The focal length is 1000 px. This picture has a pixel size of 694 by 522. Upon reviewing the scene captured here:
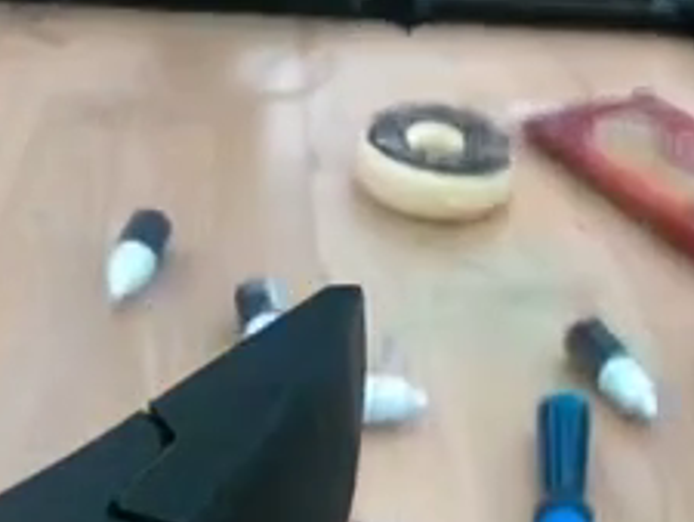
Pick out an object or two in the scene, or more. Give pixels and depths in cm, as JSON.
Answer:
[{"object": "red packet", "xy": [670, 174], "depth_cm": 51.6}, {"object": "blue tube", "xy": [559, 474], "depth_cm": 33.8}]

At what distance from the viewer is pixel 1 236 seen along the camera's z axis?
0.454 meters

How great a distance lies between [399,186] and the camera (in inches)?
19.06

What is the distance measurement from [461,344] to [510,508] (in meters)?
0.085

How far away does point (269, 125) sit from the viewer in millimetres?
557

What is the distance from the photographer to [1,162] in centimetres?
50.3

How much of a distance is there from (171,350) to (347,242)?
105 mm

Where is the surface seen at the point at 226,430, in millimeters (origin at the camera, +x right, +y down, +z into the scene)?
(-8, 12, 74)

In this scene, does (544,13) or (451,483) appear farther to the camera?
(544,13)

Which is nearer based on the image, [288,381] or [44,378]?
[288,381]

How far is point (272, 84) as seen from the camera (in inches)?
23.49

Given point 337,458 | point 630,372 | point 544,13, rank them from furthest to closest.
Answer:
1. point 544,13
2. point 630,372
3. point 337,458

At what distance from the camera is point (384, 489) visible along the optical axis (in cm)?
34.9

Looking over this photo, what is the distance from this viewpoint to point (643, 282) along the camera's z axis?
0.459m

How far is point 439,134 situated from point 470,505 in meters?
0.217

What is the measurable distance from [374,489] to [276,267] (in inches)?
5.19

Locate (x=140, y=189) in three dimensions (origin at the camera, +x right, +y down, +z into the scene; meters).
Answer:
(-0.098, -0.035, 0.494)

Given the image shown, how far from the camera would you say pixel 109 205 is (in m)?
0.480
